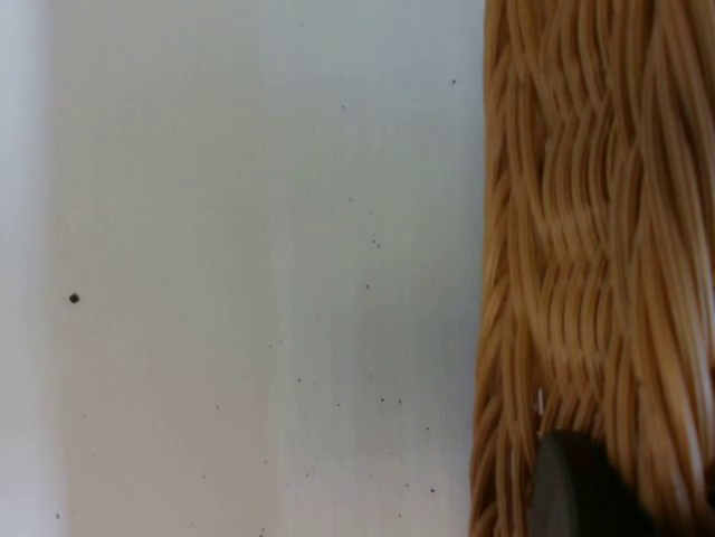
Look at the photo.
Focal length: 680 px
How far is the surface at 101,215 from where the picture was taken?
About 18.0 cm.
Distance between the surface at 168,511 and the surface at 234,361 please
About 4.3 cm.
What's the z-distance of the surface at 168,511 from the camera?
About 18.4 cm.
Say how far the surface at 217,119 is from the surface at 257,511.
About 11.0 cm.
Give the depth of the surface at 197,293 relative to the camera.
About 19.1 cm.
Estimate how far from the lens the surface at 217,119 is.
About 19.3 cm.
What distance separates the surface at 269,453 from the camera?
About 19.3 cm.
